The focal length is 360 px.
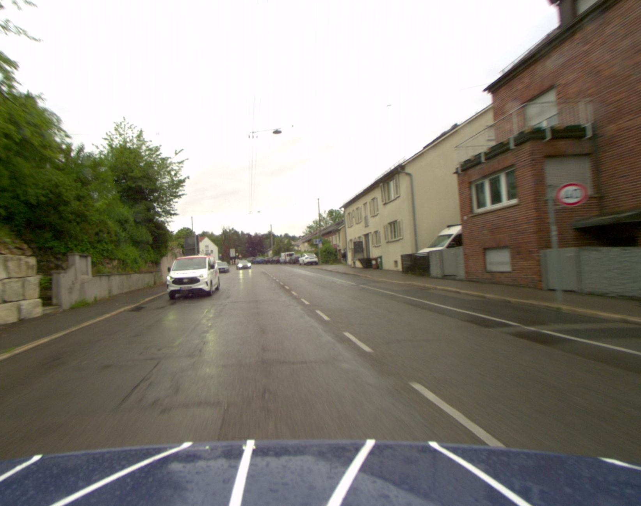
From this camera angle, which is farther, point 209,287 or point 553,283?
point 209,287

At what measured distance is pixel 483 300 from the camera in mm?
12430

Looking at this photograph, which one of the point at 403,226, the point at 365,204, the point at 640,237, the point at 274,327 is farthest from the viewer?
the point at 365,204

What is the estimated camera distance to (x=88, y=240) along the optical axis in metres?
13.8

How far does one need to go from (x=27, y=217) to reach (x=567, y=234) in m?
20.2

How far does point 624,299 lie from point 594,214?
12.4 feet

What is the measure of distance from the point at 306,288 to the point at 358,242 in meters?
17.5

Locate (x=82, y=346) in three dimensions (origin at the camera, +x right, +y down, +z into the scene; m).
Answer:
(-5.28, 2.07, 6.94)

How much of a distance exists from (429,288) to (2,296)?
15.0 m

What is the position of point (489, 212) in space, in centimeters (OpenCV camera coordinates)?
(597, -147, 1473)

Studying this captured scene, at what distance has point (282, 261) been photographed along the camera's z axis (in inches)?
2543

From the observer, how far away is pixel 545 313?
10.2 meters

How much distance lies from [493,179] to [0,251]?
716 inches

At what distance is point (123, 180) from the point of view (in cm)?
2423

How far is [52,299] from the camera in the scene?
1097 cm

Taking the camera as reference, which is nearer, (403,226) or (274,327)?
(274,327)

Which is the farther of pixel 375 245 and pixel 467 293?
pixel 375 245

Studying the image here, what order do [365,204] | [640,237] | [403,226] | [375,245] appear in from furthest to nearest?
[365,204]
[375,245]
[403,226]
[640,237]

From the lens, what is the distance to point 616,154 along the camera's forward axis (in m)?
12.5

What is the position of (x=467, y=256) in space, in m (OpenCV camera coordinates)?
(5.82, 0.20, 16.25)

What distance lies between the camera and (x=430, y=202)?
23.0 meters

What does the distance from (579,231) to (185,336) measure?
12254 mm

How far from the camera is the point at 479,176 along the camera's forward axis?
600 inches
